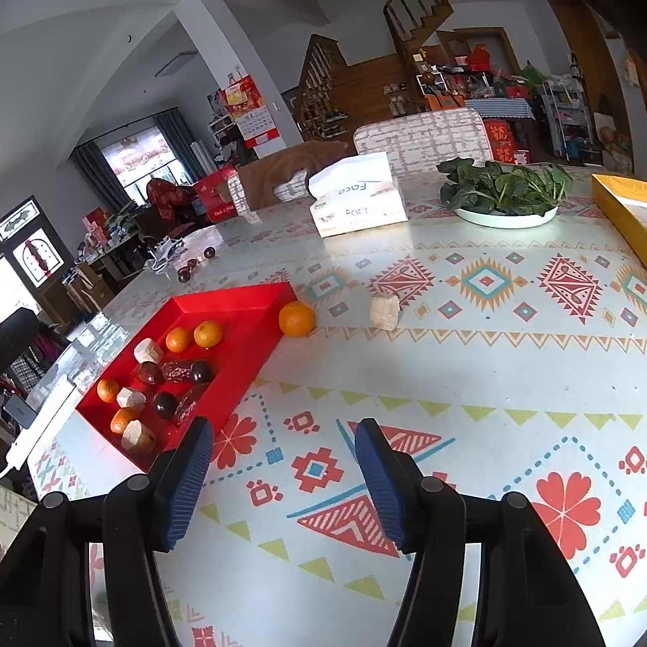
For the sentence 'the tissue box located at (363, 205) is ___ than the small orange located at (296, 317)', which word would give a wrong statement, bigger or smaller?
smaller
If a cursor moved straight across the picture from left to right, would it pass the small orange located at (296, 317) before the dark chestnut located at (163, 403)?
no
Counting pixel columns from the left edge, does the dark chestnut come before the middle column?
yes
